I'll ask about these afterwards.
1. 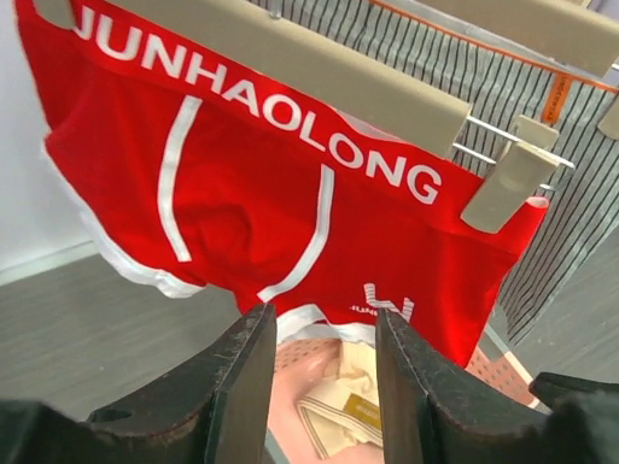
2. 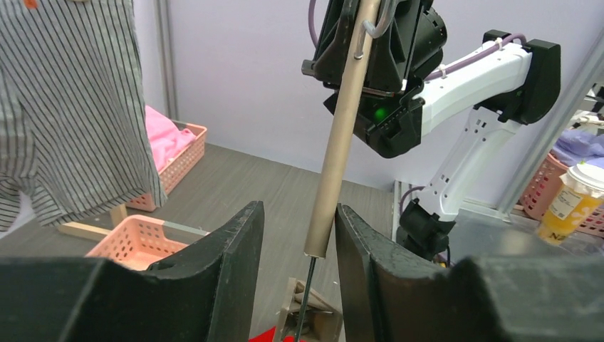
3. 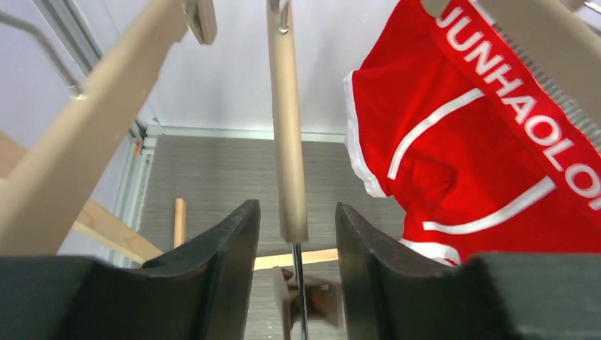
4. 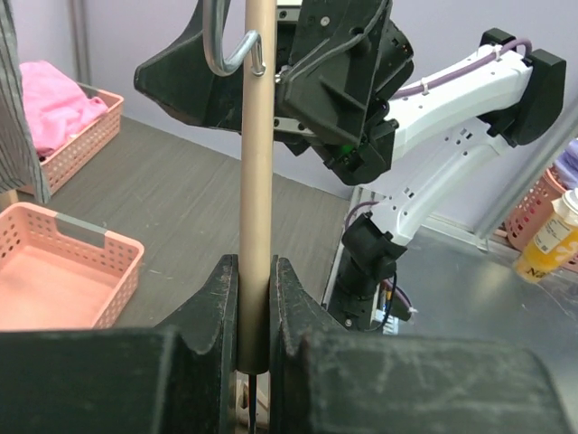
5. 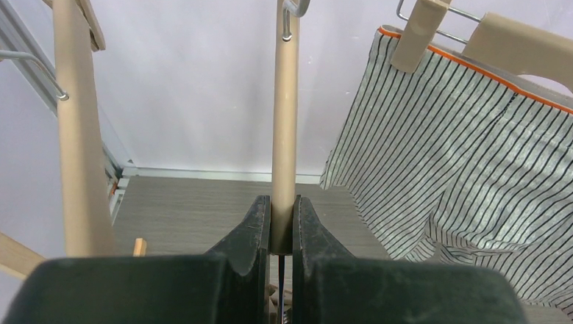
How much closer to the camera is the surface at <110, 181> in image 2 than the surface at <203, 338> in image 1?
301mm
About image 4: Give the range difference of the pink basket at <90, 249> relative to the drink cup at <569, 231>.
roughly -172mm
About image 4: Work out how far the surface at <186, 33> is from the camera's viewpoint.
roughly 259mm
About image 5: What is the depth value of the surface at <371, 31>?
roughly 444mm
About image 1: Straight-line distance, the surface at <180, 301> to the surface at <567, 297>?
roughly 562mm
